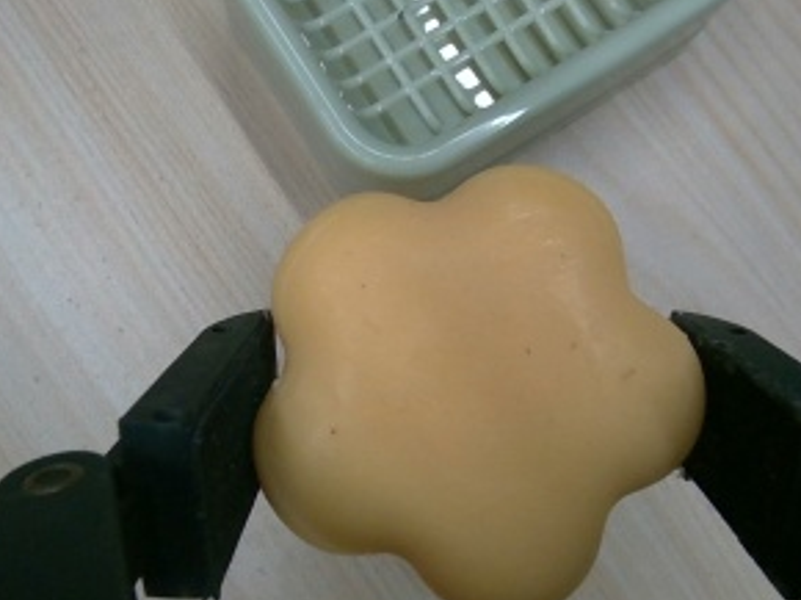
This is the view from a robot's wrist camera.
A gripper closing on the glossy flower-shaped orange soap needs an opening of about 2.3 inches.
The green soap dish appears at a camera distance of 6.0 inches.
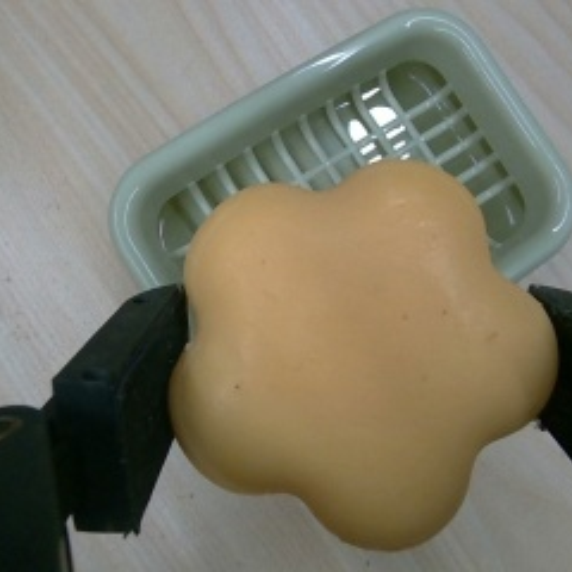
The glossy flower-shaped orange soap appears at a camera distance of 2.9 inches.
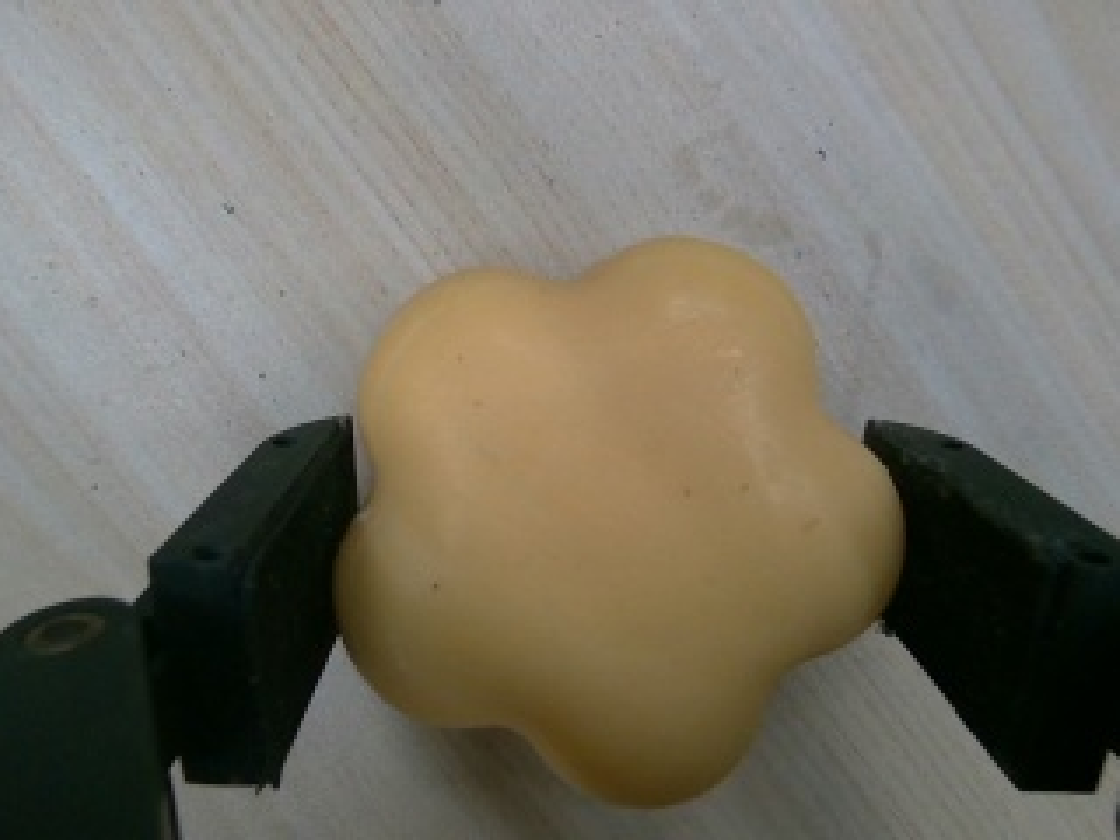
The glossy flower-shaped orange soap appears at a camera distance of 2.8 inches.
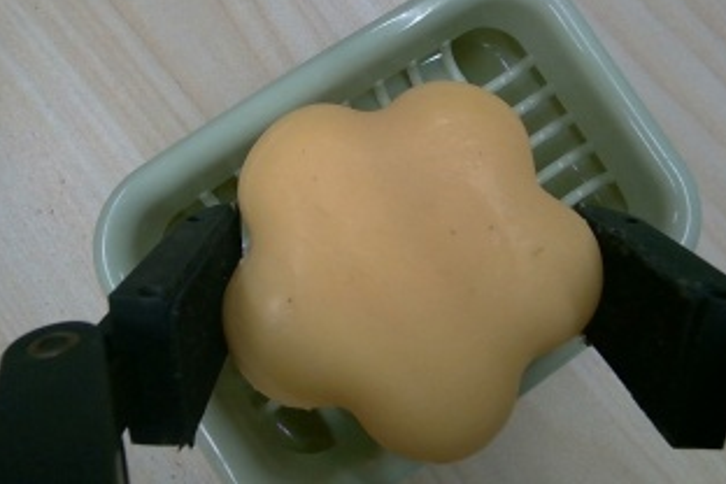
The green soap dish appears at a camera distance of 5.1 inches.
